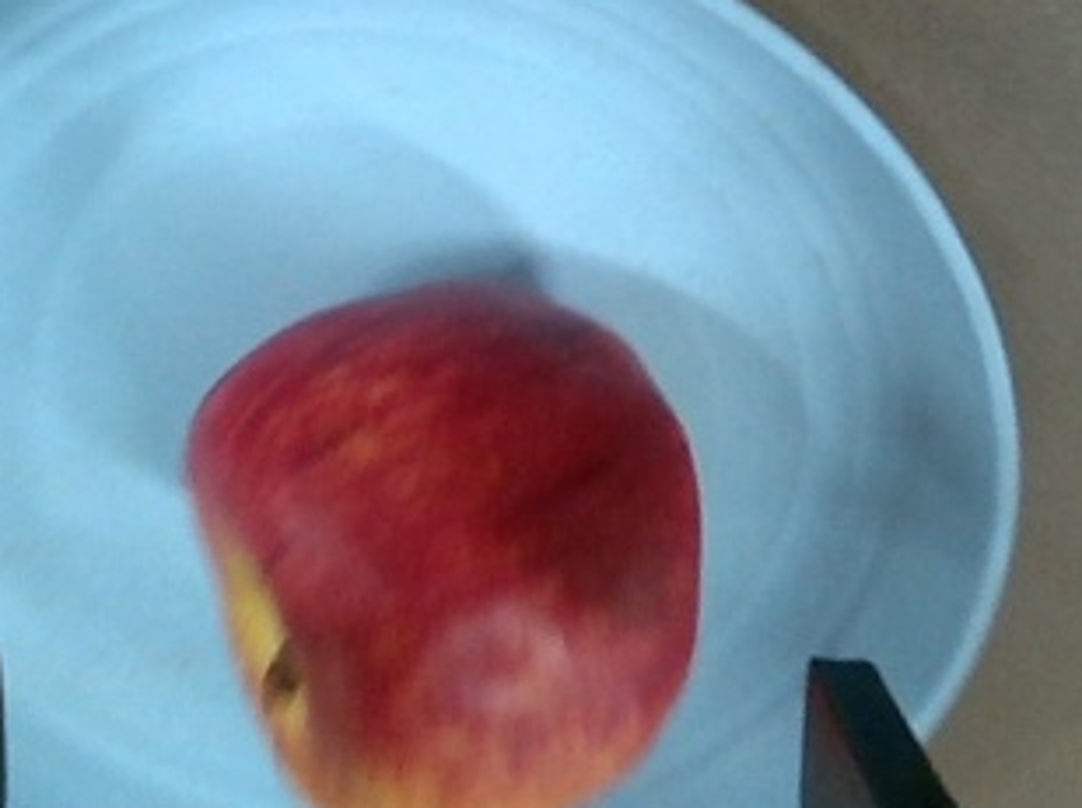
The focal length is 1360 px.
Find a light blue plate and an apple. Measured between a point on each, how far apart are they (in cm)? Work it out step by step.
Light blue plate: at (180, 120), depth ≈ 20.3 cm
Apple: at (446, 480), depth ≈ 16.0 cm
Gap across the image ≈ 6.2 cm
Depth gap = 20.3 - 16.0 = 4.3 cm
Straight-line distance = √(gap across the image² + depth gap²) = √(6.2² + 4.3²) = 7.5 cm
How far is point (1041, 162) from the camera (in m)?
0.205
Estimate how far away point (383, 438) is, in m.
0.164
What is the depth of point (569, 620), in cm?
15.8
